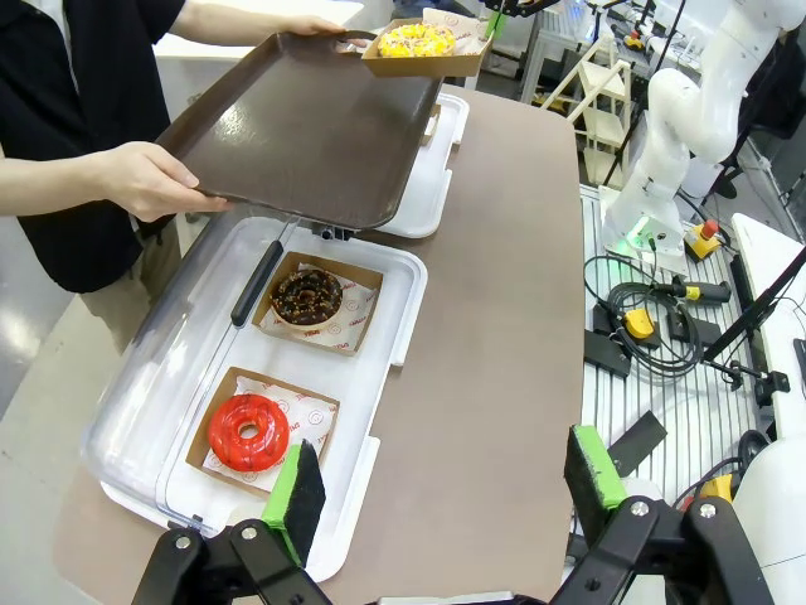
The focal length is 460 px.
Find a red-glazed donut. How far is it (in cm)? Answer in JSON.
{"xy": [258, 453], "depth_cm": 45.7}
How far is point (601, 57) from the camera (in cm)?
187.2
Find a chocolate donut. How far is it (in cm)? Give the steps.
Location: (306, 299)
Edges: (272, 297), (341, 297)
Size in the image = 341 - 272 = 69 px
Physical size ~ 9.3 cm
Distance from the camera = focal length * physical size / size in the image = 460 * 9.3 / 69 = 62.0 cm
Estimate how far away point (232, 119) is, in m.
0.52
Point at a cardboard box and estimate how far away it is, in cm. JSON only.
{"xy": [199, 446], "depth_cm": 46.8}
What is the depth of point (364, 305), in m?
0.61
